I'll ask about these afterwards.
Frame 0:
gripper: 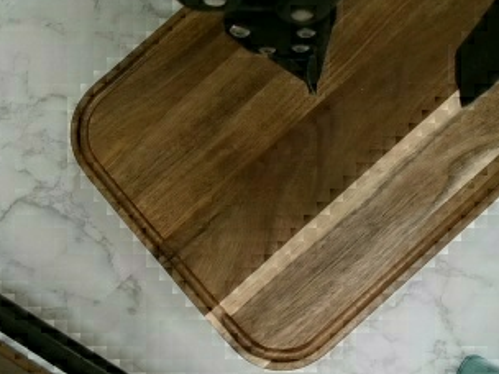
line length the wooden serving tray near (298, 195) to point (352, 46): 14 centimeters
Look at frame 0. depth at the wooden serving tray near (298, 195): 43 centimeters
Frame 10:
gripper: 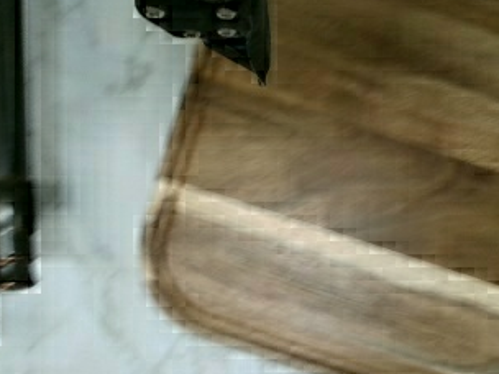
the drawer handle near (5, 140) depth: 26 centimeters
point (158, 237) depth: 32 centimeters
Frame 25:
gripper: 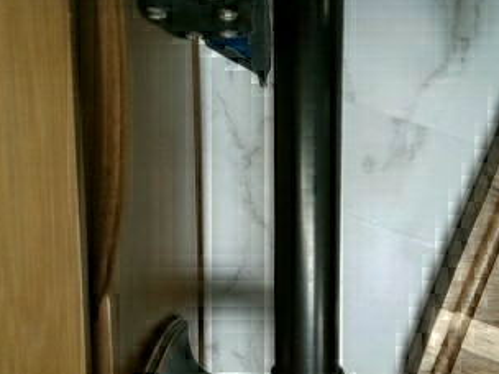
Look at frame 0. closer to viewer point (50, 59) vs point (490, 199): point (490, 199)
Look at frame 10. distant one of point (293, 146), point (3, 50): point (293, 146)
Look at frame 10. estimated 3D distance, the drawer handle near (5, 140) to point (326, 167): 18 centimeters
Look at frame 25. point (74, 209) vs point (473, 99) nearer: point (74, 209)
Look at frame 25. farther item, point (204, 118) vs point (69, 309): point (204, 118)
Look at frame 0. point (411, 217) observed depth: 42 centimeters
